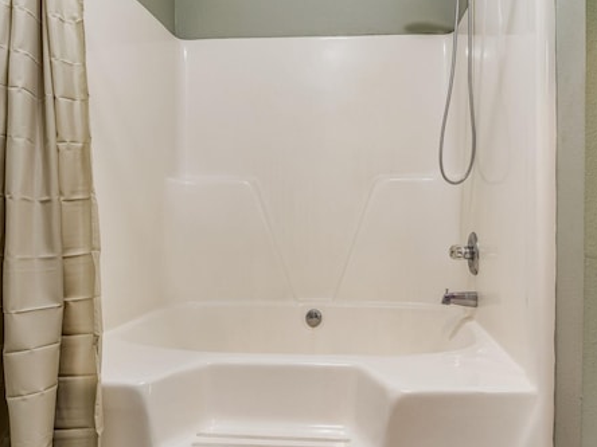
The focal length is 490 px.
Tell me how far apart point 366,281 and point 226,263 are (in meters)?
0.65

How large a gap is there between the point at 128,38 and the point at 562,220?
1607mm

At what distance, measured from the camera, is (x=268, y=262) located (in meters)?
2.28

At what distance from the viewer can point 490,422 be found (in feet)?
3.58

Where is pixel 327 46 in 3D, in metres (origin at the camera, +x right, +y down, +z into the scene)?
(0.14, -0.82, 2.25)

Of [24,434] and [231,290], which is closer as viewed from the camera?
[24,434]

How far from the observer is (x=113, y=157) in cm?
176

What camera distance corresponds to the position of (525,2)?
1202 mm

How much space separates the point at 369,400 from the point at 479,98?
1148 mm

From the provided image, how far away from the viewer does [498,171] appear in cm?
149

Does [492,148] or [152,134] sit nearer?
[492,148]

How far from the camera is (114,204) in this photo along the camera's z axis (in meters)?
1.78

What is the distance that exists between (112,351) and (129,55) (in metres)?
1.08

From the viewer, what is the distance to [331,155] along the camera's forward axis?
88.8 inches

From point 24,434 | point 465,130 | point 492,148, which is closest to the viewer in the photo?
point 24,434

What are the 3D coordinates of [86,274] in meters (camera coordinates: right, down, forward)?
(-0.46, 0.11, 1.12)

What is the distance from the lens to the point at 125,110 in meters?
1.84

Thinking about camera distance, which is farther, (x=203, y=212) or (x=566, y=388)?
(x=203, y=212)

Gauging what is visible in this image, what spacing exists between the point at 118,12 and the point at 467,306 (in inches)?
64.8

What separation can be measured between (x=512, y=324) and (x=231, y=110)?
158cm

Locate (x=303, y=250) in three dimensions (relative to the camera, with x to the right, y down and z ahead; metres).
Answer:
(0.02, 0.12, 2.27)

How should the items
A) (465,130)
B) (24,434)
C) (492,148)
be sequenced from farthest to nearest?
1. (465,130)
2. (492,148)
3. (24,434)

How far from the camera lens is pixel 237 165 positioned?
91.0 inches
